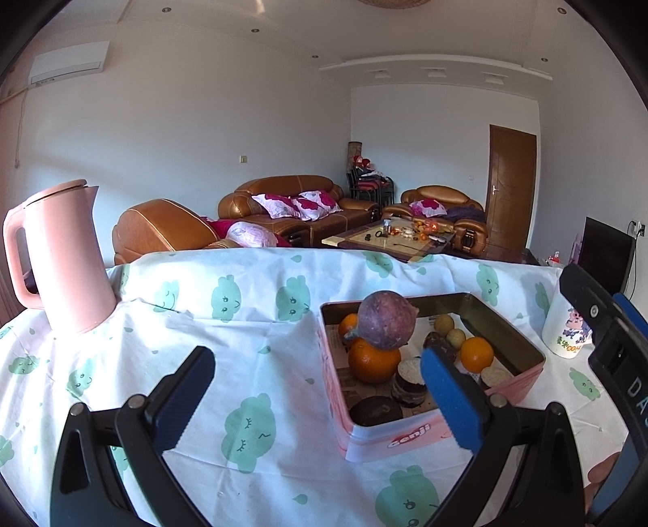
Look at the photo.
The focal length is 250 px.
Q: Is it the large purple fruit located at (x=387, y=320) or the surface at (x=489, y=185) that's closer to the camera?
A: The large purple fruit located at (x=387, y=320)
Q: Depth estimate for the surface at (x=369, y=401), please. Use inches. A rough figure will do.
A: 6 inches
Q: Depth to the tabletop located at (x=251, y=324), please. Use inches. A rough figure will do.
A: 11 inches
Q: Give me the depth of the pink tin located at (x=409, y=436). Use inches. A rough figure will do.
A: 5 inches
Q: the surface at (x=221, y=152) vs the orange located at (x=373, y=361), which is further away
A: The surface at (x=221, y=152)
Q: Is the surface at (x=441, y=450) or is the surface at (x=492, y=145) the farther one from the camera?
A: The surface at (x=492, y=145)
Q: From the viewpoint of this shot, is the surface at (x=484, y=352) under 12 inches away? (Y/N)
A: Y
